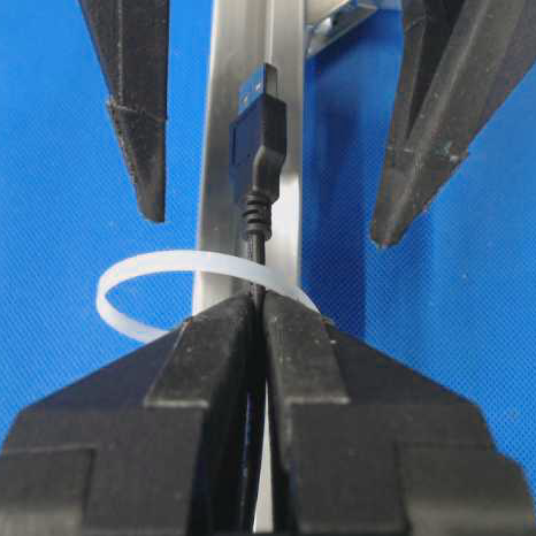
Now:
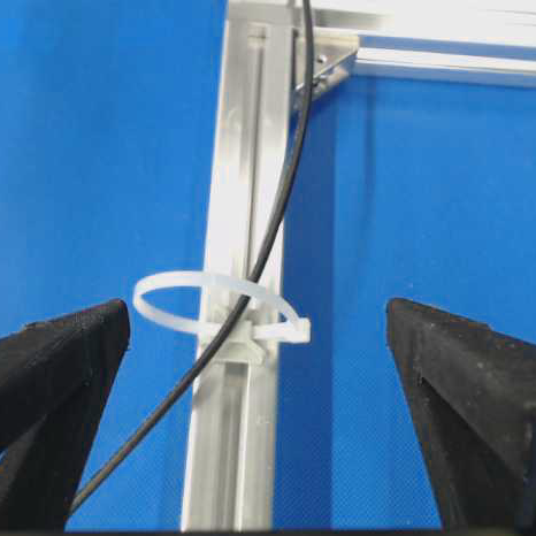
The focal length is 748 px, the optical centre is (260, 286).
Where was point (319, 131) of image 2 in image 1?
[338, 81]
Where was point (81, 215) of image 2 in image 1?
[42, 191]
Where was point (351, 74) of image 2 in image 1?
[379, 8]
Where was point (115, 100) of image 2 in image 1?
[85, 48]
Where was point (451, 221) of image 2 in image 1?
[508, 189]
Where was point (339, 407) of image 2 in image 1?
hidden
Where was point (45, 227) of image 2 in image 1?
out of view
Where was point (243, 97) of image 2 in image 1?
[243, 36]
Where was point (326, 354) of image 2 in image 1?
hidden
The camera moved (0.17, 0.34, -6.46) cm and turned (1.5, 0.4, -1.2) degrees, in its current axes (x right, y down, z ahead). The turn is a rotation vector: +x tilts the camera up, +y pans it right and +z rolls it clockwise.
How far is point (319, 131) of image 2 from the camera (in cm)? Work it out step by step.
Same point in image 1: (338, 81)
Lens distortion: small
Without the rotation = (338, 81) rotated by (-1.5, -0.4, 1.2) degrees = (336, 104)
Parallax in y = 104 - 131 = -27 px
Pixels from centre = 104 - 286 = -182 px
Depth = (focal length × move down - pixels from centre × move ahead) / parallax = (748 × 0.34 - (-182) × (-6.46)) / (-27) = (254.32 - 1175.72) / (-27) = -921.4 / (-27) = 34.1 cm
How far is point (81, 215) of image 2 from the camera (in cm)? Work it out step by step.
Same point in image 1: (42, 191)
Lens distortion: small
Without the rotation = (42, 191) rotated by (-1.5, -0.4, 1.2) degrees = (39, 206)
Parallax in x = 39 - 81 = -42 px
Pixels from centre = 39 - 260 = -221 px
Depth = (focal length × move right - pixels from centre × move ahead) / parallax = (748 × 0.17 - (-221) × (-6.46)) / (-42) = (127.16 - 1427.66) / (-42) = -1300.5 / (-42) = 31.0 cm
